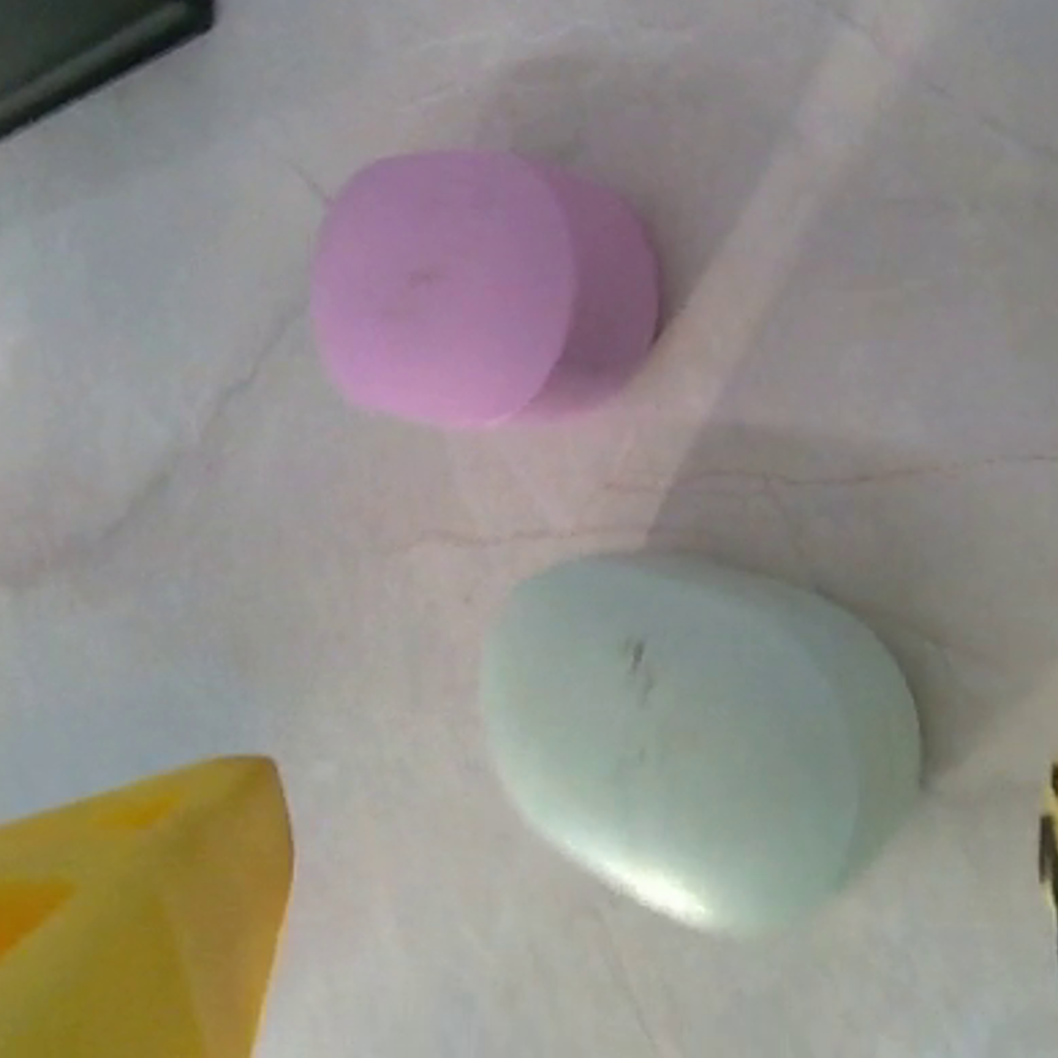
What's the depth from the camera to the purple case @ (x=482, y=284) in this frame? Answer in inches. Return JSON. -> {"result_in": 6.0}
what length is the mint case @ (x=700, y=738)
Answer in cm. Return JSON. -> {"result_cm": 6.0}
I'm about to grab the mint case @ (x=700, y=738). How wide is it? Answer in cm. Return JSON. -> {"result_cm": 4.3}
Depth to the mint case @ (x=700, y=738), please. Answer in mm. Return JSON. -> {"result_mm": 127}
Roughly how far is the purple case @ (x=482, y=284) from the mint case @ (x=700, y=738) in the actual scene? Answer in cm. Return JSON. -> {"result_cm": 6.8}
